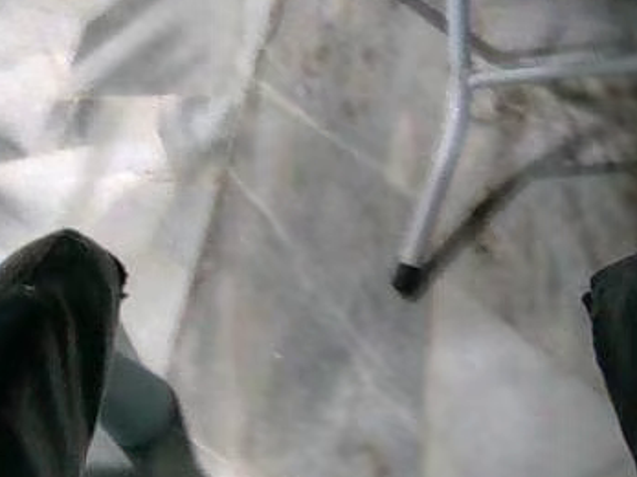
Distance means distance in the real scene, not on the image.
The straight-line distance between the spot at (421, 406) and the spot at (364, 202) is 27.9 cm.
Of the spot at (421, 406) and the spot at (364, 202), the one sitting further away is the spot at (364, 202).
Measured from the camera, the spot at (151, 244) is 95.6 cm away.
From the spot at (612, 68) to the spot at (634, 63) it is 2.3 cm.
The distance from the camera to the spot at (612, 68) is 81.0 cm.
